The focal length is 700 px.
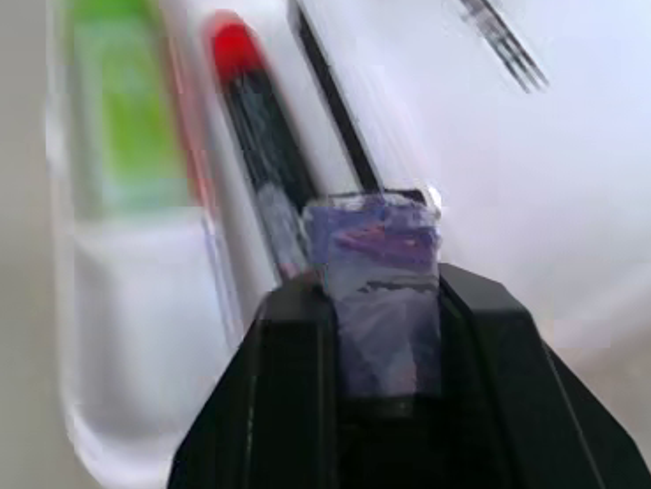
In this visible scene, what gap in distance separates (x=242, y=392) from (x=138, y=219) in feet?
0.466

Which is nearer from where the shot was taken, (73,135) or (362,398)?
(362,398)

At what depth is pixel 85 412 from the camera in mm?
168

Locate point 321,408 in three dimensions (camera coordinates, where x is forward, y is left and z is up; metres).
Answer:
(0.064, 0.000, -0.015)

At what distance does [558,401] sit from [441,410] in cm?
1.4

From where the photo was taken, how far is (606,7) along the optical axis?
0.595 ft

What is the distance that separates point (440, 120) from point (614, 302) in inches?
3.13

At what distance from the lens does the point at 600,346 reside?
0.155 metres

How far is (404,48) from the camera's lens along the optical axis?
0.228 meters

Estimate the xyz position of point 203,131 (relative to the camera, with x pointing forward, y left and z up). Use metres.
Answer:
(0.230, 0.040, 0.037)

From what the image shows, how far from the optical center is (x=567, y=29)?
188 mm

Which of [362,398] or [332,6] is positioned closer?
[362,398]

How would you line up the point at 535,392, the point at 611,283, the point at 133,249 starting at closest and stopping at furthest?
1. the point at 535,392
2. the point at 611,283
3. the point at 133,249

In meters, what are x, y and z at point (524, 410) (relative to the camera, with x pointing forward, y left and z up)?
(0.064, -0.018, -0.015)

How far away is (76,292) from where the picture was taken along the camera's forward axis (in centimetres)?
19.0

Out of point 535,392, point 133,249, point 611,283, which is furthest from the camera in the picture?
point 133,249

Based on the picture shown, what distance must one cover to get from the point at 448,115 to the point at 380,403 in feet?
0.483

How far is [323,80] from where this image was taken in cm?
24.4

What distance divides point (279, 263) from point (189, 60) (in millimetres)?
105

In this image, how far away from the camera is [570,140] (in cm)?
17.8

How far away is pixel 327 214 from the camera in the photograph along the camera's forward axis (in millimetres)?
84

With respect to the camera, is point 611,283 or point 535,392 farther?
point 611,283

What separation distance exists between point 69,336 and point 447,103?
0.126m
